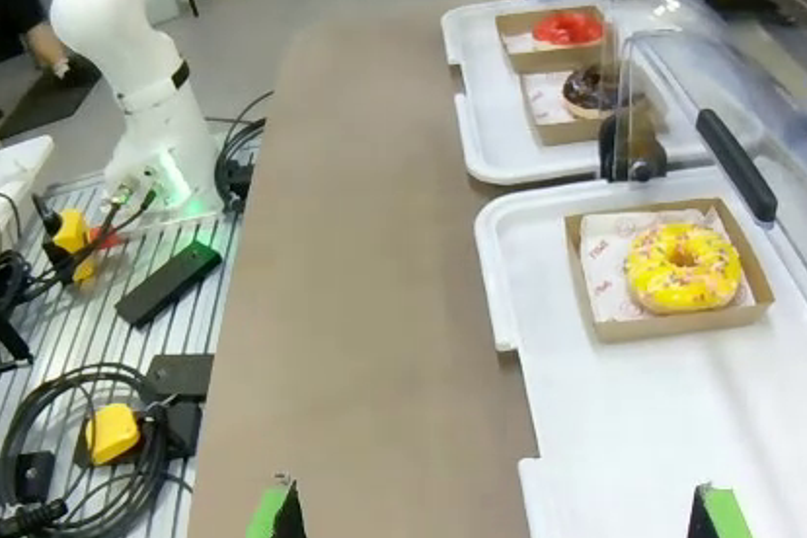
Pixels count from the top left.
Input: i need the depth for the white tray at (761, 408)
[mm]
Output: Roughly 466 millimeters
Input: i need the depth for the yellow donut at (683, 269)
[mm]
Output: Roughly 529 millimeters
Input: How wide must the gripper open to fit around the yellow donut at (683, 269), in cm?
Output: Roughly 9.0 centimeters
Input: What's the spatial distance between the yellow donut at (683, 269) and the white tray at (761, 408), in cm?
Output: Roughly 12.5 centimeters
